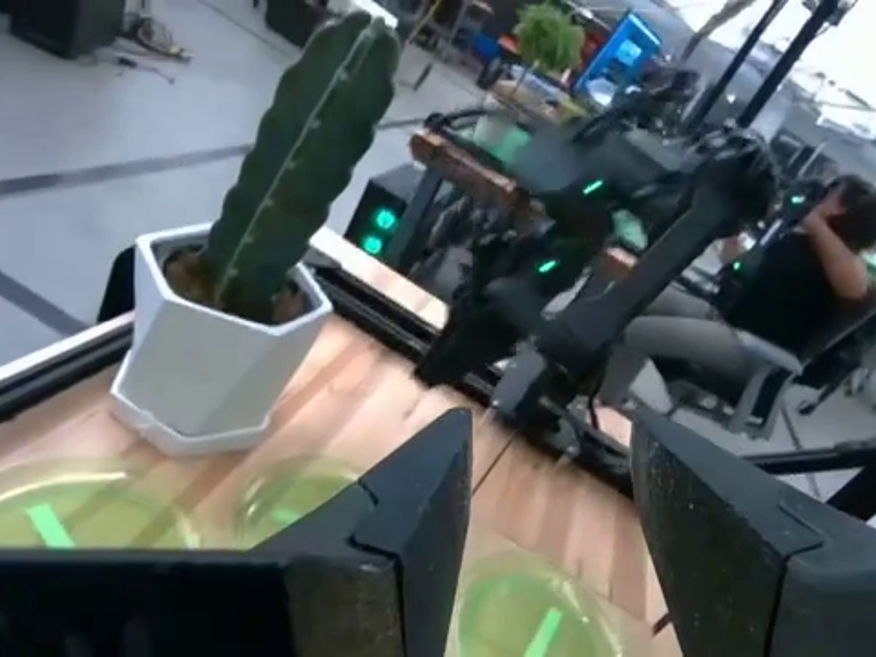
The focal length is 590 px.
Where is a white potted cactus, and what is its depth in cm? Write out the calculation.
Position in the image: (232, 302)
Edges: (181, 455), (294, 64)
Span in the image = sqrt((294 - 181)**2 + (455 - 64)**2) = 407 px
Actual span ~ 30.5 cm
Distance = focal length * actual span / span in the image = 590 * 30.5 / 407 = 44.2 cm
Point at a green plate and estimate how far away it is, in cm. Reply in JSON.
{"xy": [289, 491], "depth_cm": 49.2}
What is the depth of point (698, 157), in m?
0.538
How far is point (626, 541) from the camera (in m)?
0.666
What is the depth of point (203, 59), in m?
3.758
